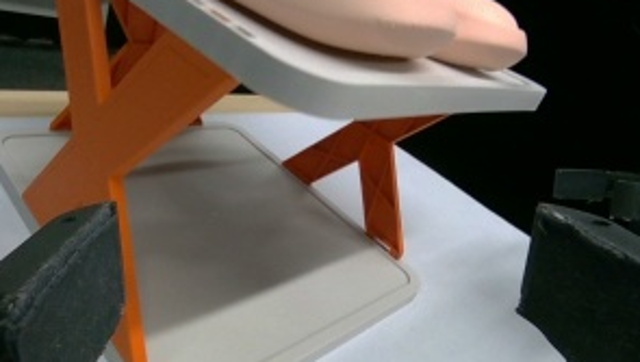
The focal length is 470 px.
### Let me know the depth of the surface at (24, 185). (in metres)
0.286m

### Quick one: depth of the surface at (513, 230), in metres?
0.580m

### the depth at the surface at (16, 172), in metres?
0.294m

